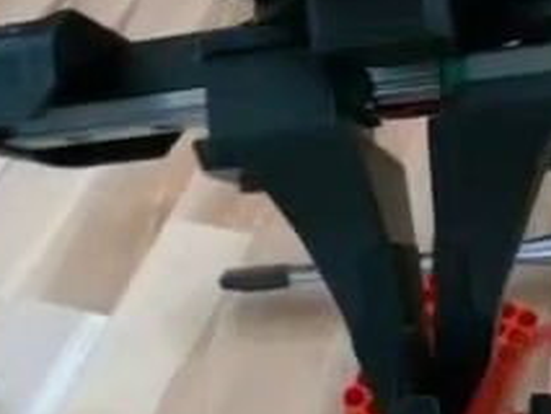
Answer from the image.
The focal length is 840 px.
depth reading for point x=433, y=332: 15.6 centimetres
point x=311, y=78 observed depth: 14.8 centimetres
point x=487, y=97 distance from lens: 14.0 centimetres
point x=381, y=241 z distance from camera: 15.1 centimetres
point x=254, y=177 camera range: 15.2 centimetres
